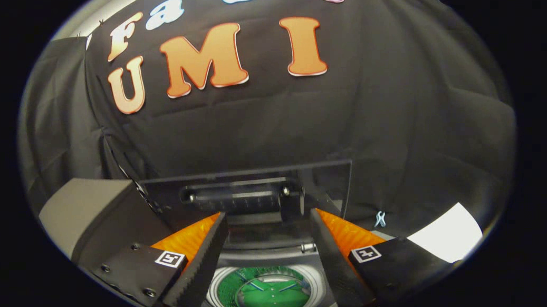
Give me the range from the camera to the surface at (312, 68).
59.9 cm

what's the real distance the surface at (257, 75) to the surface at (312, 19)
40.1 cm

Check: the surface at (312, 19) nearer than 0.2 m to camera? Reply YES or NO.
NO

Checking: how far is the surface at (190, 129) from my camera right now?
72.7 cm

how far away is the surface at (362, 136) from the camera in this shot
73.6 cm

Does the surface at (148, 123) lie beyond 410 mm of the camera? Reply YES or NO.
YES

